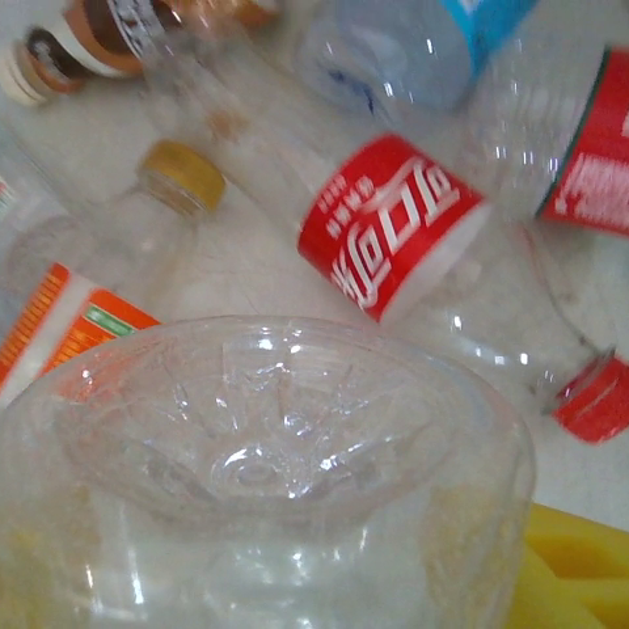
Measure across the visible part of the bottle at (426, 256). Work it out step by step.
True size ≈ 25.4 cm
Edge pixels: (163, 38), (628, 424)
Apparent size = √((628 - 163)² + (424 - 38)²) = 604 px
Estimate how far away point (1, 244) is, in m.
0.225
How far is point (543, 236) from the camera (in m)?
0.221
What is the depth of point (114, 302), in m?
0.212
